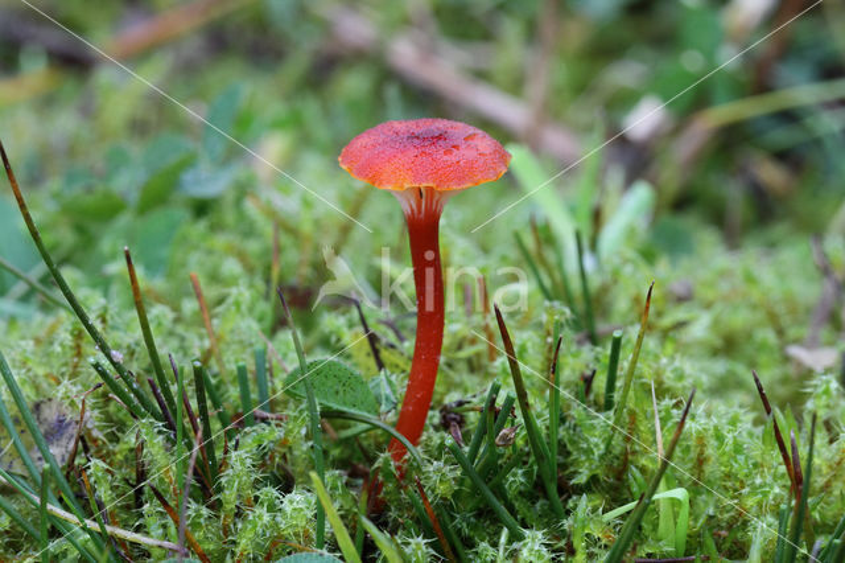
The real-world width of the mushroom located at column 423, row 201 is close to 0.021 meters.
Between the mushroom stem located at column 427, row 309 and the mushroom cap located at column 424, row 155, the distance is 0.025 meters.
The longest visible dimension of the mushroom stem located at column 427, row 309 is 0.040 meters.
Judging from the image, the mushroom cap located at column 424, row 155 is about 0.023 meters long.
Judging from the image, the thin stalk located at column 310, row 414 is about 0.036 meters long.
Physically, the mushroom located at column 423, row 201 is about 0.047 meters in length.
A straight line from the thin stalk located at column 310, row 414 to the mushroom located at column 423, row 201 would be 0.033 meters long.
